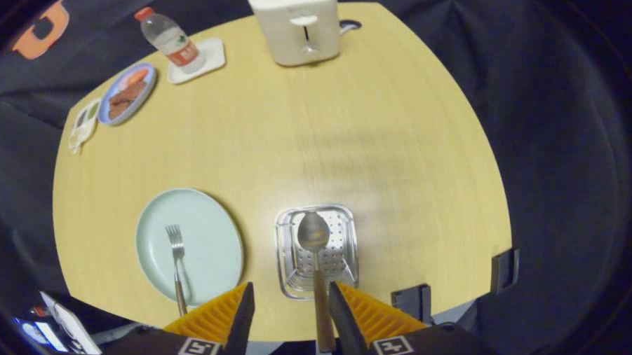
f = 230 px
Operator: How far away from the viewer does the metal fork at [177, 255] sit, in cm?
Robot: about 28.1cm
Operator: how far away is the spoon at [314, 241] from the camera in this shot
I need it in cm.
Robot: about 25.2cm
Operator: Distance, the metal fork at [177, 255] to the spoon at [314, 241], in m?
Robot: about 0.220m
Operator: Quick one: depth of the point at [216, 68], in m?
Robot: about 0.365m
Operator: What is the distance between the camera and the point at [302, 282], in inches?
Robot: about 10.9in
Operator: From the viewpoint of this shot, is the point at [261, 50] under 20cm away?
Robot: no
